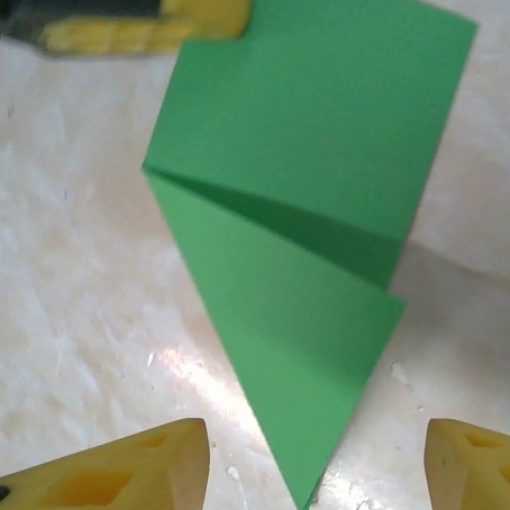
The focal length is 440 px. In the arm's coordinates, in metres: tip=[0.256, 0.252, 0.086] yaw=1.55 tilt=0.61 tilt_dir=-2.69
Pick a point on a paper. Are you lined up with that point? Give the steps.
Paper: pixel (298, 129)
Where the gripper would land if it went straight down: (377, 384)
Offset right in the image ≈ -0.027 m
Offset up in the image ≈ 0.096 m
Image right, in the arm's axes = (cos(yaw), sin(yaw)) = (cos(1.55), sin(1.55)) = (0.021, 1.000)
Image up, in the arm's axes = (-sin(yaw), cos(yaw)) = (-1.000, 0.021)
Move = offset right · image right + offset up · image up = -0.027 · (0.021, 1.000) + 0.096 · (-1.000, 0.021) = (-0.097, -0.025) m
New position = tip + move = (0.256, 0.252) + (-0.097, -0.025) = (0.159, 0.227) m
Distance to move = √((-0.097)² + (-0.025)²) = 0.100 m
Lined up (within 0.02 m)? 0.100 ≥ 0.02, so no
